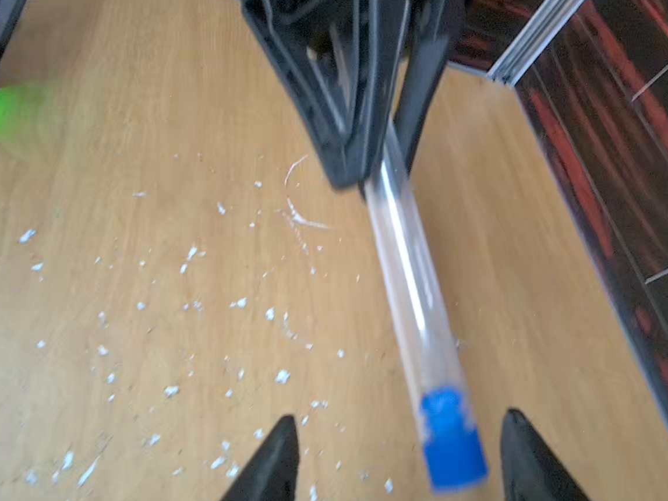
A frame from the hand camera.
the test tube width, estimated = 1.5 cm.
